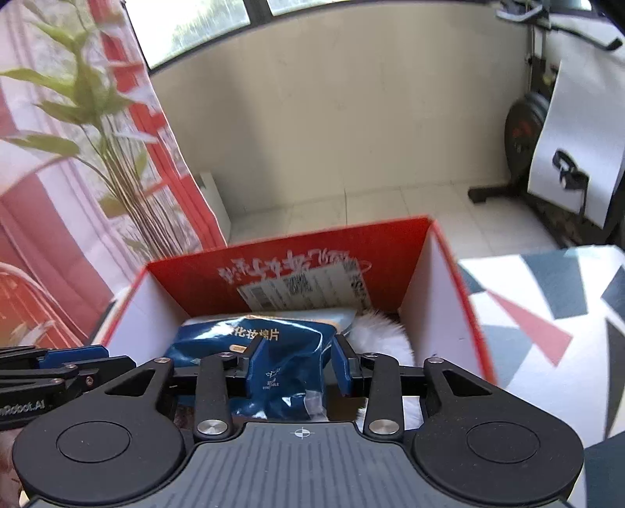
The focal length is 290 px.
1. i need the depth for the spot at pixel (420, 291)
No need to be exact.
I'd say 24 cm.
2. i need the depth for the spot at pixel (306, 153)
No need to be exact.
I'd say 143 cm.
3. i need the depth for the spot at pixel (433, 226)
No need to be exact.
I'd say 22 cm.
